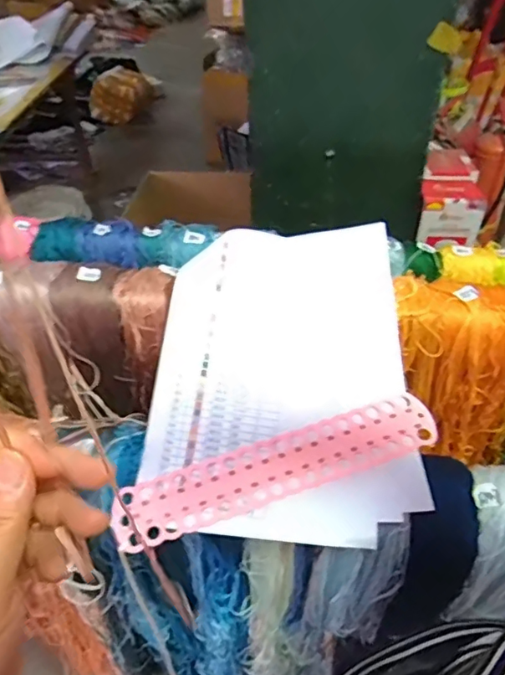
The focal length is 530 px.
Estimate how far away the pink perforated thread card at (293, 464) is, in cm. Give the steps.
Edge pixels: (112, 528), (430, 414)
Physical size ≈ 29.9 cm
Size in the image = √((430 - 112)² + (528 - 414)²) = 338 px
Depth = focal length · physical size / size in the image = 530 · 29.9 / 338 = 46.9 cm
